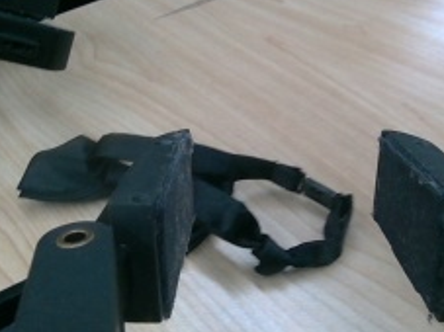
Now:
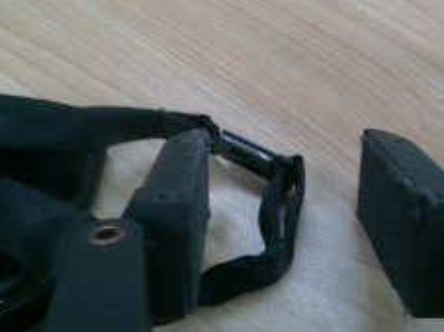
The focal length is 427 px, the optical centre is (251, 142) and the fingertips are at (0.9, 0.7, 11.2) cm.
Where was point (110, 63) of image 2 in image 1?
[233, 136]
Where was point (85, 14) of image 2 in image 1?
[217, 106]
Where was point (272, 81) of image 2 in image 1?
[334, 158]
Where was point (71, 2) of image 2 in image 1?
[208, 98]
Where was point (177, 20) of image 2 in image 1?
[275, 116]
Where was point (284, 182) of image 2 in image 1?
[340, 212]
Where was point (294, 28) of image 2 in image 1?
[349, 129]
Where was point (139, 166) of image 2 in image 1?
[252, 195]
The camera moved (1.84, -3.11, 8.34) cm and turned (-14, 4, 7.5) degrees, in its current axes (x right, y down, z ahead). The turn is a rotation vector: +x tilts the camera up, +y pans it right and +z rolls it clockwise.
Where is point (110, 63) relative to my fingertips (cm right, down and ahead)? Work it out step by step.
In image 1: (233, 136)
Lens distortion: small
Without the rotation = (233, 136) rotated by (14, -4, -7.5) degrees = (194, 34)
Parallax in x = 194 - 110 = 84 px
Pixels from centre = 194 - 251 = -57 px
Depth = (focal length · move right - pixels from centre · move ahead) / parallax = (427 · 1.84 - (-57) · 8.34) / 84 = (785.68 - (-475.38)) / 84 = 1261.06 / 84 = 15.0 cm
Right of the camera = (x - centre x) · depth / focal length = (110 - 251) · 15.0 / 427 = -5.0 cm
Down from the camera = (y - centre y) · depth / focal length = (63 - 142) · 15.0 / 427 = -2.8 cm
From the fingertips = (right, down, depth) - fingertips = (-5.0, -2.8, 15.0) - (0.9, 0.7, 11.2) = (-5.9, -3.5, 3.8) cm
Is that point where the fingertips would close? no
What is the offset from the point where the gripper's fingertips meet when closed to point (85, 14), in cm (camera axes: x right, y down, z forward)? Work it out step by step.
In image 1: (217, 106)
Lens distortion: small
Without the rotation = (217, 106) rotated by (14, -4, -7.5) degrees = (172, 3)
Parallax in x = 172 - 85 = 87 px
Pixels from centre = 172 - 251 = -79 px
Depth = (focal length · move right - pixels from centre · move ahead) / parallax = (427 · 1.84 - (-79) · 8.34) / 87 = (785.68 - (-658.86)) / 87 = 1444.54 / 87 = 16.6 cm
Right of the camera = (x - centre x) · depth / focal length = (85 - 251) · 16.6 / 427 = -6.5 cm
Down from the camera = (y - centre y) · depth / focal length = (14 - 142) · 16.6 / 427 = -5.0 cm
From the fingertips = (right, down, depth) - fingertips = (-6.5, -5.0, 16.6) - (0.9, 0.7, 11.2) = (-7.4, -5.7, 5.4) cm
Is that point where the fingertips would close? no
